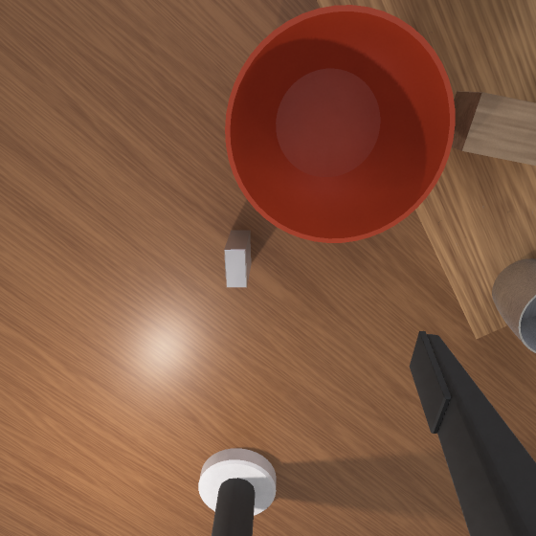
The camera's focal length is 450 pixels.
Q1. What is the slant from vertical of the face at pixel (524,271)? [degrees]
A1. 5°

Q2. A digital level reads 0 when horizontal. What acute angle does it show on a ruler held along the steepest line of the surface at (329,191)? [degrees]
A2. 51°

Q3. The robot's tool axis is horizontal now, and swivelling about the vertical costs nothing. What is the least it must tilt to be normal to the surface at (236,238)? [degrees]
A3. 0°

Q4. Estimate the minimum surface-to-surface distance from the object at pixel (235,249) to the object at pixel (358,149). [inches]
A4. 1.6 inches

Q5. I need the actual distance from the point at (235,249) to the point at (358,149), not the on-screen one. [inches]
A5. 5.4 inches

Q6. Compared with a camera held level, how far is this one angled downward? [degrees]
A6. 68°

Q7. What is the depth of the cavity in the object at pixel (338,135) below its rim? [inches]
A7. 3.2 inches

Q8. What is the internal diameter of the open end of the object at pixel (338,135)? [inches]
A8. 5.9 inches

